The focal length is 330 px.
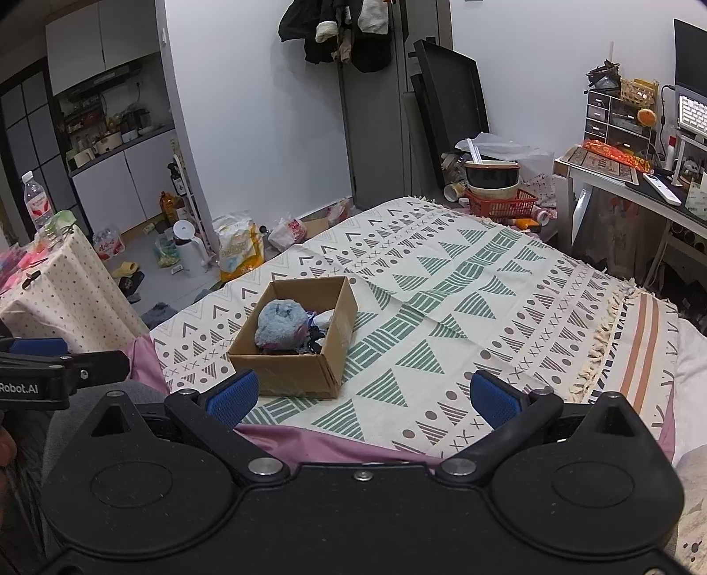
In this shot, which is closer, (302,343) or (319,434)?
(319,434)

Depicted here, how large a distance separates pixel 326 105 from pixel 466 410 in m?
1.731

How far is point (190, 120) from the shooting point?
1.204 metres

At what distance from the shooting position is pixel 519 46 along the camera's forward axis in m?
0.832

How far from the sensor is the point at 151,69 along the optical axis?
6.263ft

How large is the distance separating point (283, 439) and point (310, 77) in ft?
5.641

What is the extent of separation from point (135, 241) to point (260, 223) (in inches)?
50.82

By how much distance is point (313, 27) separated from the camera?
112.9 centimetres

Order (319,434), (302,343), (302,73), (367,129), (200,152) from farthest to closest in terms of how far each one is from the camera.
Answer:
(367,129) > (302,73) > (200,152) > (302,343) > (319,434)

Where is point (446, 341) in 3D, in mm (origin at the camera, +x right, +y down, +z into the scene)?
(137, 84, 529)

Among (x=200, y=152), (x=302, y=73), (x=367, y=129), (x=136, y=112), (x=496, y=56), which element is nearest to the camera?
(x=496, y=56)

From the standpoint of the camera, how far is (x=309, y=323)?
1.889 ft

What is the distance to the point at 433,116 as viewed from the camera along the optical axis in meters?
0.896

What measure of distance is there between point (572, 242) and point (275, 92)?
148.6cm

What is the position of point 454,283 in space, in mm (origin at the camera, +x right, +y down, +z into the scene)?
(187, -15, 657)

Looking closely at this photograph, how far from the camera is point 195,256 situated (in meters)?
1.550

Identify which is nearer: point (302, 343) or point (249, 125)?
point (302, 343)

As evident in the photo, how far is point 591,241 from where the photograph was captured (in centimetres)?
99.8

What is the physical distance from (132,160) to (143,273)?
3.234 feet

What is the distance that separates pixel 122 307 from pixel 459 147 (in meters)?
1.144

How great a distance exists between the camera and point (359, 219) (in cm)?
92.1

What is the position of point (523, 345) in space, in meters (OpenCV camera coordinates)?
(0.271, 0.092, 0.506)

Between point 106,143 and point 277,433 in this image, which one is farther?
point 106,143
